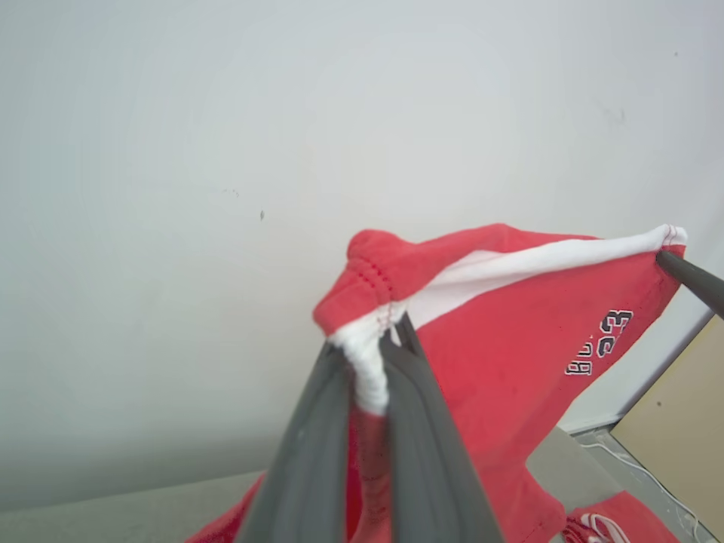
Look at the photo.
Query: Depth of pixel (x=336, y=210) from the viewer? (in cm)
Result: 35.8cm
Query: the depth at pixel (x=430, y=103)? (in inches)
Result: 13.2in
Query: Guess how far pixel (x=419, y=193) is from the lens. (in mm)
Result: 382mm
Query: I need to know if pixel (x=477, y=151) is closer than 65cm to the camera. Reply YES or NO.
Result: YES
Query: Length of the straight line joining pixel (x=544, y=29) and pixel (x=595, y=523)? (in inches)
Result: 23.2in
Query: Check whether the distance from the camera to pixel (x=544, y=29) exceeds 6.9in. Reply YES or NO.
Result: YES
